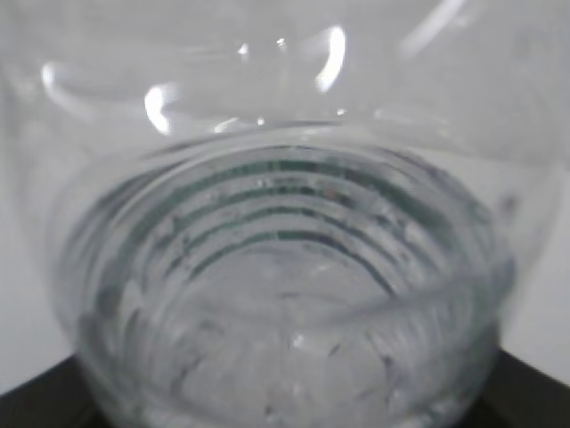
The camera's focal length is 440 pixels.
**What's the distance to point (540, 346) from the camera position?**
19.6 centimetres

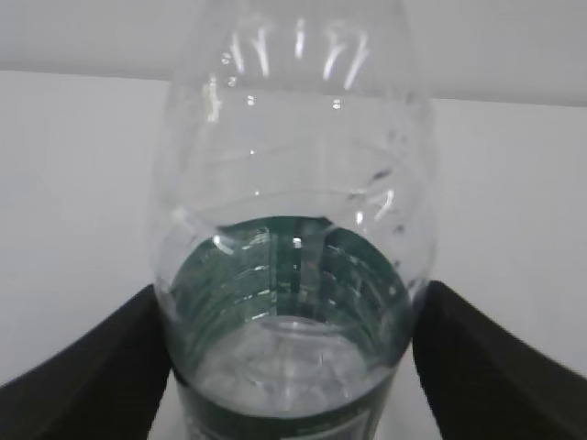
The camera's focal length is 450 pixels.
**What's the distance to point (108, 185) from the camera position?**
27.8 centimetres

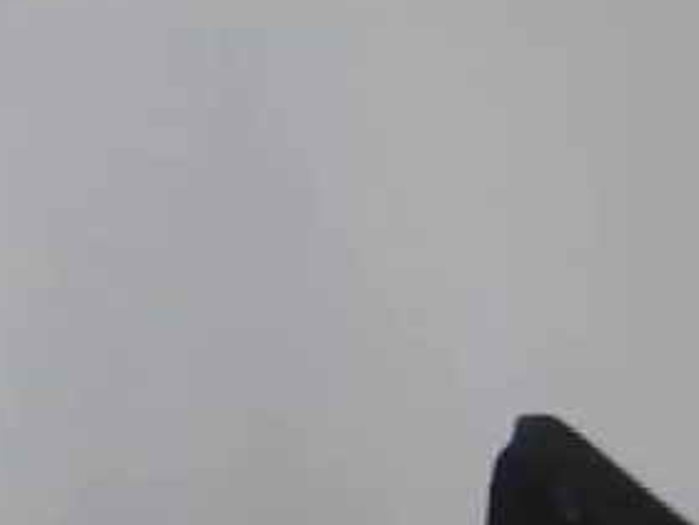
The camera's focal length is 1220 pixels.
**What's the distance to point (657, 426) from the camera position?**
37.4 centimetres

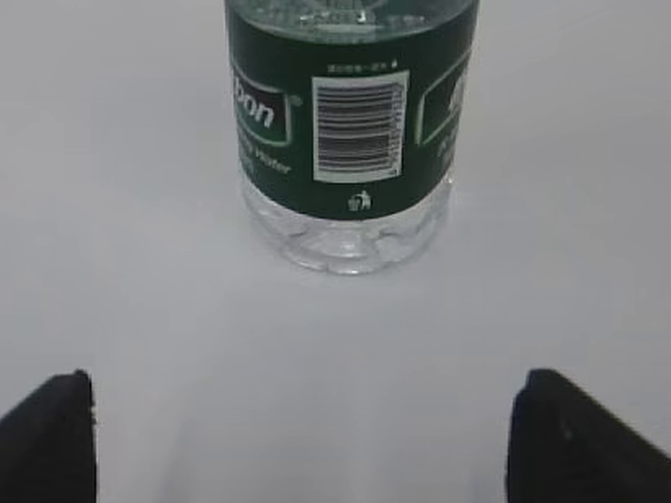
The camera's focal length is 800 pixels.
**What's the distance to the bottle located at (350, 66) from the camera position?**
17.0 centimetres

